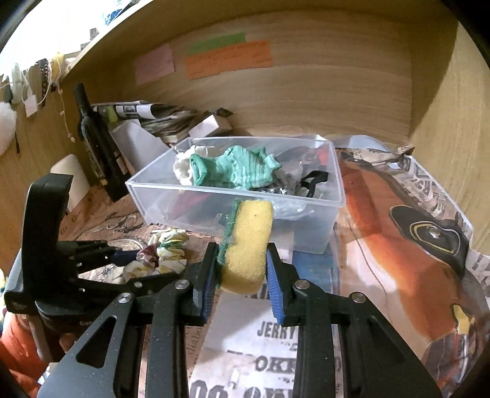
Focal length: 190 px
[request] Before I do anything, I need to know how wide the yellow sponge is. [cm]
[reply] 2.8 centimeters
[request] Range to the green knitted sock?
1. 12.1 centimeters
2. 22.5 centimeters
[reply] 2
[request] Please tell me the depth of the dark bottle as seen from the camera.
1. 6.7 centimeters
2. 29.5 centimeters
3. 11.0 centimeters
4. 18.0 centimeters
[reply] 2
